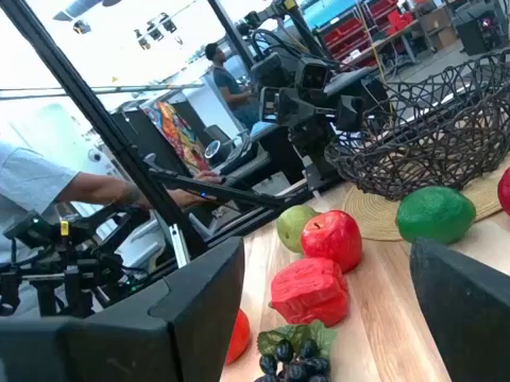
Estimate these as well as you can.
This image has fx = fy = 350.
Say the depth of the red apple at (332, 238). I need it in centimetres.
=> Maybe 40.2 centimetres.
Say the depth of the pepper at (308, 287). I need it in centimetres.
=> Maybe 34.8 centimetres.
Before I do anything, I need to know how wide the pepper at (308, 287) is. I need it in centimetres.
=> It's about 8.0 centimetres across.
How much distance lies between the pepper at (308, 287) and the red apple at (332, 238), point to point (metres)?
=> About 0.074 metres.
